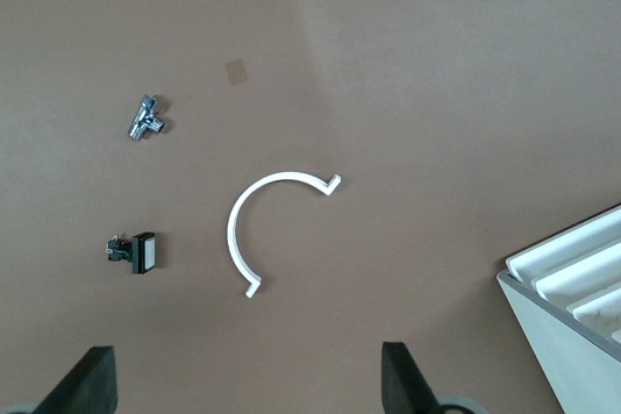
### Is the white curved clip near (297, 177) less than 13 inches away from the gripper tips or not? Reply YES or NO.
NO

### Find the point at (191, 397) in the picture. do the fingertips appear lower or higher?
higher

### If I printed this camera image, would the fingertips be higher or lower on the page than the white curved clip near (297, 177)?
lower

